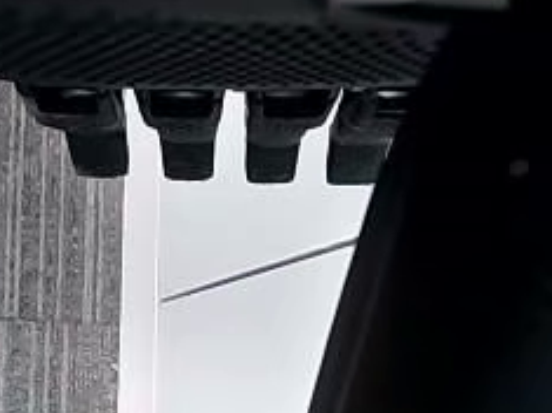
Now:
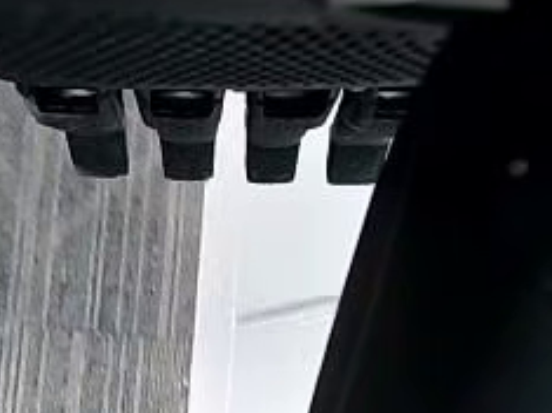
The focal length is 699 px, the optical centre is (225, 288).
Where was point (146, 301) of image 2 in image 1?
[69, 285]
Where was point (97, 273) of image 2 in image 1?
[15, 259]
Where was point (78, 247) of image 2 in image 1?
out of view
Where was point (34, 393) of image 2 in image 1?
out of view
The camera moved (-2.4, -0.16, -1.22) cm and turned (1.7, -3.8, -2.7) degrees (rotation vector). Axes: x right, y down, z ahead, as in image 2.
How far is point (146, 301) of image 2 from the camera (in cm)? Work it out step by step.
Match in image 1: (69, 285)
Lens distortion: small
Corrected for the turn = (69, 285) rotated by (-1.7, 3.8, 2.7) degrees = (117, 299)
Parallax in x = 117 - 146 = -29 px
Pixels from centre = 117 - 225 = -108 px
Depth = (focal length * move right - pixels from centre * move ahead) / parallax = (699 * (-2.4) - (-108) * (-1.22)) / (-29) = (-1677.6 - 131.76) / (-29) = -1809.36 / (-29) = 62.4 cm
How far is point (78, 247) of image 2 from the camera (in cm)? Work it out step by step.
Match in image 1: out of view, so can't triangulate
Depth by eye: about 61.3 cm
